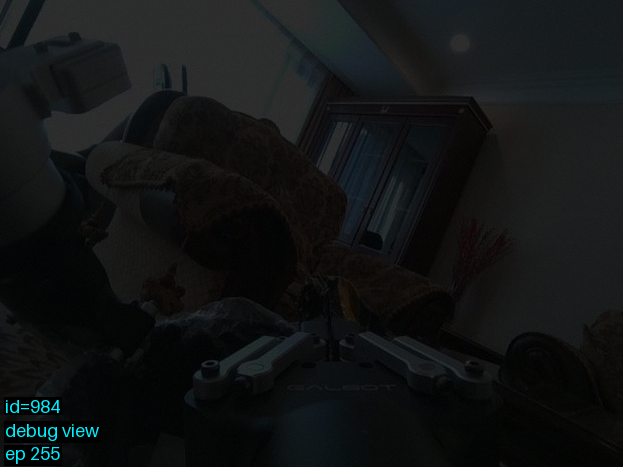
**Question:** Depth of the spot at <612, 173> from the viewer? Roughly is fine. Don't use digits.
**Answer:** Two hundred forty-five centimetres

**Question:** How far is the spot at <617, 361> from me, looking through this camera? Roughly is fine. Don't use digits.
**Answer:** One hundred fifty-four centimetres

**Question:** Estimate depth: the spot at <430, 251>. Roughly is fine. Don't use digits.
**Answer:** Two hundred ninety-nine centimetres

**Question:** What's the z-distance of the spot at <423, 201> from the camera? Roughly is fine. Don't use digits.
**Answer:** Two hundred eighty-three centimetres

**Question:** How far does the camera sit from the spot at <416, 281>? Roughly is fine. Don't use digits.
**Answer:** One hundred fifty centimetres

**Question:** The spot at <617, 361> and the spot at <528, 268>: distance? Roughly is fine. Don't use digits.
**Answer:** One hundred nine centimetres

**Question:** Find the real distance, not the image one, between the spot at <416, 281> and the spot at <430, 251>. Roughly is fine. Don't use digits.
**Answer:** One hundred fifty-eight centimetres

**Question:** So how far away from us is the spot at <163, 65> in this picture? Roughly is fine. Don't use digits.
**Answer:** Two hundred thirty-six centimetres

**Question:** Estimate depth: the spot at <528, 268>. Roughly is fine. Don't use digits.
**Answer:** Two hundred fifty-eight centimetres

